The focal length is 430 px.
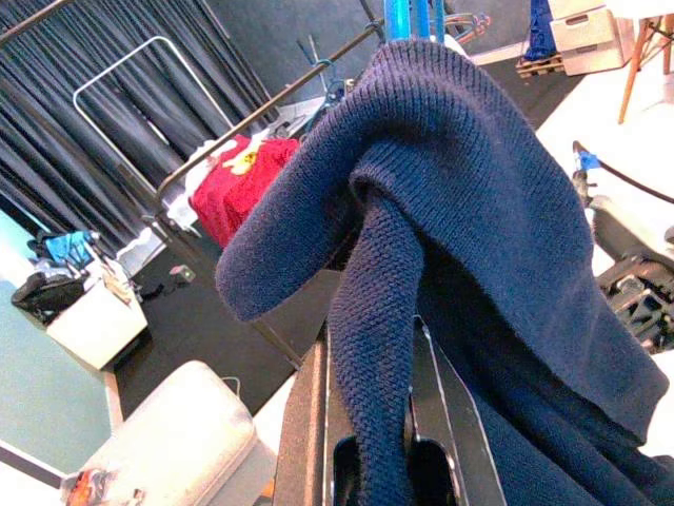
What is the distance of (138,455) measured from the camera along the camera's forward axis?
116.9cm

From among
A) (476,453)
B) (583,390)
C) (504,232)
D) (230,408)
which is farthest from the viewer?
(230,408)

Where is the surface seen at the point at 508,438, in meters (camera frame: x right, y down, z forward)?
(0.039, 0.044, 0.099)

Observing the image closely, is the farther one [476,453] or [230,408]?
[230,408]

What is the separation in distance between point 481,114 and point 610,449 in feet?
0.360

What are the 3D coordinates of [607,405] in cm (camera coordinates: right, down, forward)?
(7.7, 4.5, 12.3)

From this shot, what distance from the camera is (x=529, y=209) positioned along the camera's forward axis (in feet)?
0.292

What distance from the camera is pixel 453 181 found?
0.247ft

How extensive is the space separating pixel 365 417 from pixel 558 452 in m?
0.071

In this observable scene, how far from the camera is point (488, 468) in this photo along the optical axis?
0.060m

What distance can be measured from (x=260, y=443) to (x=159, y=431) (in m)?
0.312

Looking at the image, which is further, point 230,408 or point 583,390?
point 230,408

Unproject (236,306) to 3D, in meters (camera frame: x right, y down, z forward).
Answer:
(-0.024, 0.013, 0.099)

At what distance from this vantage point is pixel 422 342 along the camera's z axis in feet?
0.260

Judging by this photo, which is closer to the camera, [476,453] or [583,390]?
[476,453]

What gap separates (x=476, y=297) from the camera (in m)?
0.089

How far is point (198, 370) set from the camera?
52.14 inches

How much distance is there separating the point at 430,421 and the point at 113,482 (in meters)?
1.379

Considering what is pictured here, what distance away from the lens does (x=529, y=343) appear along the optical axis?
9.5 centimetres

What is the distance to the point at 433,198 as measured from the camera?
74 millimetres

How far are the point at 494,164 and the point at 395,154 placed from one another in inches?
0.76

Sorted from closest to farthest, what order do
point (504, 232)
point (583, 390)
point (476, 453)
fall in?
point (476, 453)
point (504, 232)
point (583, 390)

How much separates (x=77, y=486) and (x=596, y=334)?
149.2 centimetres
